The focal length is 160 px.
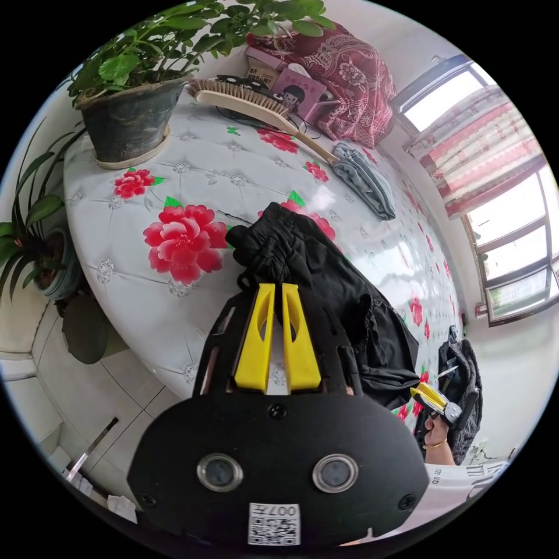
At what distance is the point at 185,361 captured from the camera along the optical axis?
16.4 centimetres

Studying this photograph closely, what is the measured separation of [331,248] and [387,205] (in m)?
0.383

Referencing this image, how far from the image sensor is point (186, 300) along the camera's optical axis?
0.601 feet

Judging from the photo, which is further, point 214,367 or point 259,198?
point 259,198

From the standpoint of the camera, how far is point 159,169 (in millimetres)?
203

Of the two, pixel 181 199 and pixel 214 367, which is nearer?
pixel 214 367

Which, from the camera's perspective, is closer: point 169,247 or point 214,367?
point 214,367

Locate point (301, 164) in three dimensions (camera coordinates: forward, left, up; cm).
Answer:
(36.3, -5.4, 31.2)

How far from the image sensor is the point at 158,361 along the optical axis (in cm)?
15.1

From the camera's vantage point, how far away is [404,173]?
3.534ft

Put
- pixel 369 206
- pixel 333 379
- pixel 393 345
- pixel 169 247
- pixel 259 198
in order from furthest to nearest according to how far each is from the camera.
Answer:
pixel 369 206 > pixel 393 345 > pixel 259 198 > pixel 169 247 > pixel 333 379

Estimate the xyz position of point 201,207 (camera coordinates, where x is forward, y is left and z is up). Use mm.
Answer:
(225, 126, 120)

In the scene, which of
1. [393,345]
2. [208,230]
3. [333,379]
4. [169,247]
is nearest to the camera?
[333,379]

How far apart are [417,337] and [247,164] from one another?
73.1cm

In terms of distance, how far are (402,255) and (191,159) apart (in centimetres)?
70.0

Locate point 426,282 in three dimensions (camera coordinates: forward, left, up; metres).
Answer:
(0.610, -0.715, 0.002)

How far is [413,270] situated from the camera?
539 millimetres

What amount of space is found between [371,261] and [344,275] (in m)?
0.163

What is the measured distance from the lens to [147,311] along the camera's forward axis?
0.516ft

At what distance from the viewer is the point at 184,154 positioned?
0.231 metres

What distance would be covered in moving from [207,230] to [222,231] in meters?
0.022

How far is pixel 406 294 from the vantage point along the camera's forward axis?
456 mm

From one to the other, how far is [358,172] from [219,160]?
404 mm
